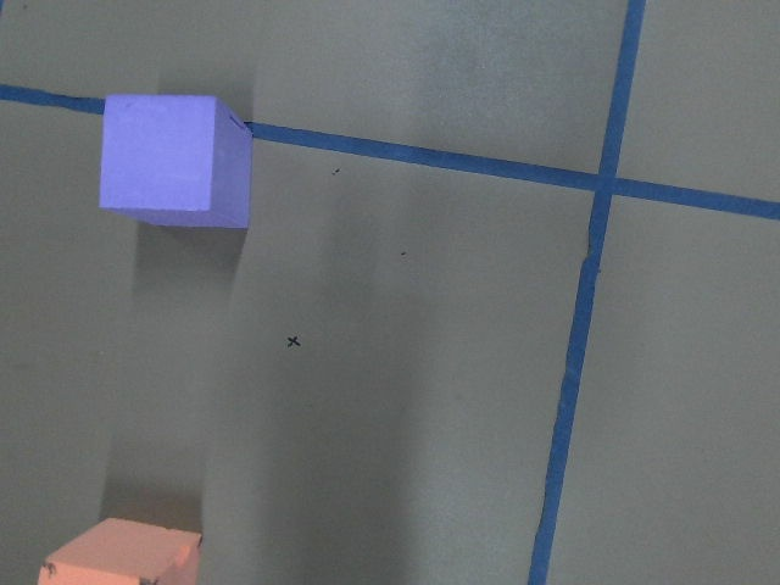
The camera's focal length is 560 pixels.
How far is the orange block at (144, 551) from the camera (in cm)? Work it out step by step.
Actual span ≈ 7.5 cm
Edges: (56, 551), (199, 551)
Span in pixels = 199 - 56 = 143 px
Depth = focal length · actual span / span in pixels = 560 · 7.5 / 143 = 29.4 cm
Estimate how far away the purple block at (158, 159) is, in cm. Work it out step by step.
Actual span ≈ 7.8 cm
Edges: (102, 157), (250, 163)
Span in pixels = √((250 - 102)² + (163 - 157)²) = 148 px
Depth = focal length · actual span / span in pixels = 560 · 7.8 / 148 = 29.5 cm
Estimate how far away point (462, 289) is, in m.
0.332
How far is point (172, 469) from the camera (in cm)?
34.1
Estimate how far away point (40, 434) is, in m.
0.347
